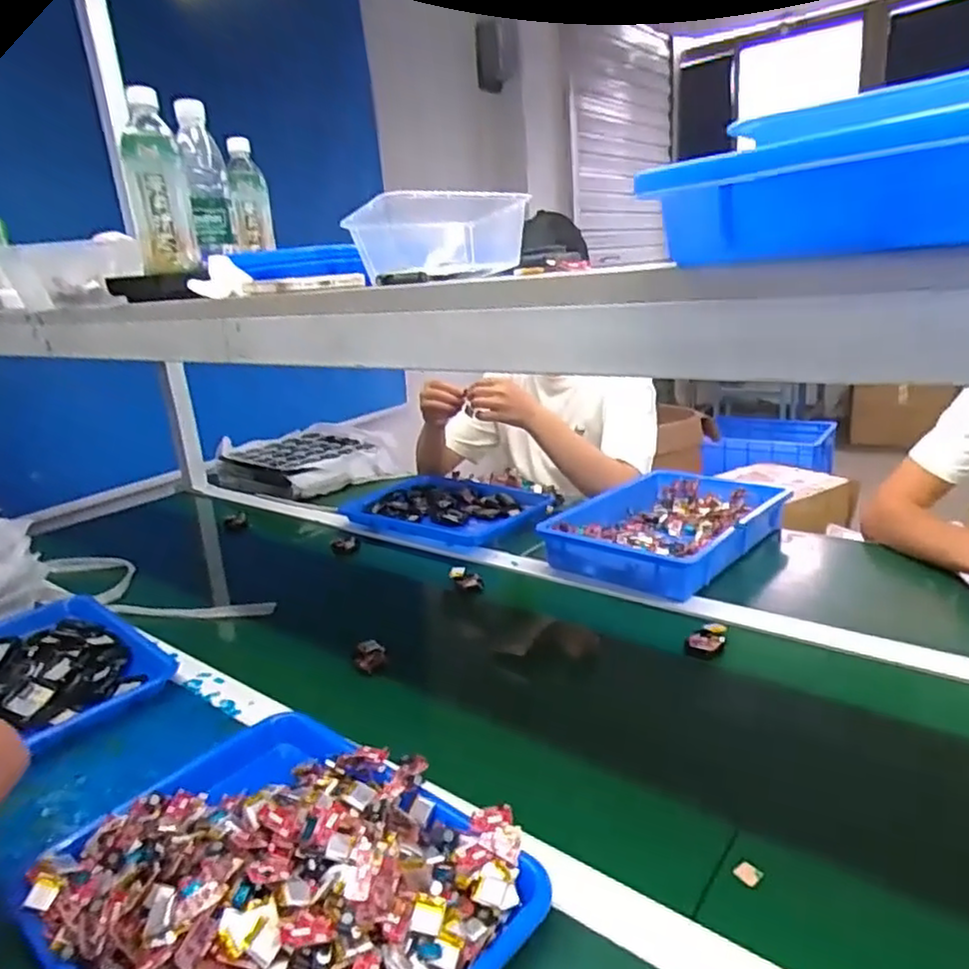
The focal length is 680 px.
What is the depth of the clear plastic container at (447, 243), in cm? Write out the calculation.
Endpoints: (341, 224), (527, 211)
Physical span ≈ 18.2 cm
Span in pixels = √((527 − 341)² + (224 − 211)²) = 186 px
Distance = focal length × physical span / span in pixels = 680 × 18.2 / 186 = 66.5 cm
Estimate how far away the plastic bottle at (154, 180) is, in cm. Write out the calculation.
Endpoints: (135, 84), (174, 272)
Physical span ≈ 21.8 cm
Span in pixels = √((174 − 135)² + (272 − 84)²) = 192 px
Distance = focal length × physical span / span in pixels = 680 × 21.8 / 192 = 77.2 cm
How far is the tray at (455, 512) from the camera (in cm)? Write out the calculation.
Endpoints: (340, 512), (556, 502)
Physical span ≈ 39.2 cm
Span in pixels = √((556 − 340)² + (512 − 502)²) = 216 px
Distance = focal length × physical span / span in pixels = 680 × 39.2 / 216 = 123.4 cm
